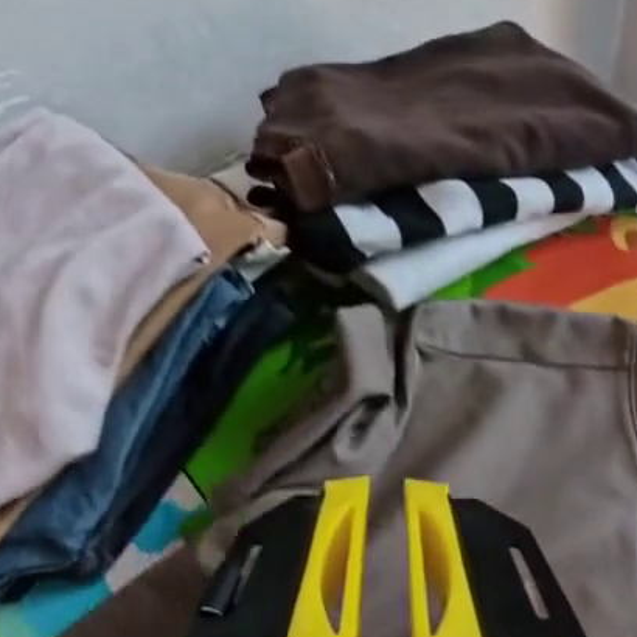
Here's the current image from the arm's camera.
Point <254, 636> and point <163, 586>: distance?
A) 0.498 m
B) 0.275 m
Answer:
B
How far apart are point <254, 376> and point <501, 636> in real space, point to point?
A) 0.172 m
B) 0.347 m
Answer:
B
So how far away from us is point <505, 586> in this picture?
A) 0.044 m
B) 0.069 m
Answer:
B
Depth estimate for point <254, 376>, please.
A) 0.089 m
B) 0.393 m
C) 0.146 m
D) 0.239 m
Answer:
B
